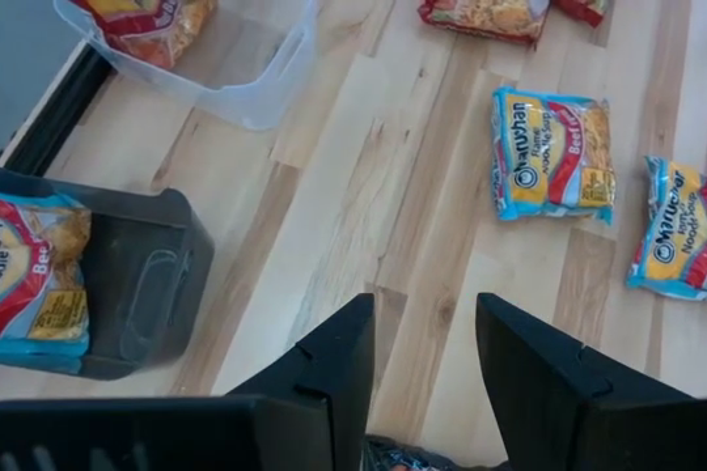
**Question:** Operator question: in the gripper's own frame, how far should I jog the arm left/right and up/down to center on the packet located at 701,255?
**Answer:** Move the gripper 27.5 cm to the right and 8.8 cm down.

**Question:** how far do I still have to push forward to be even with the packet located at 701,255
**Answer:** Approximately 25.8 cm.

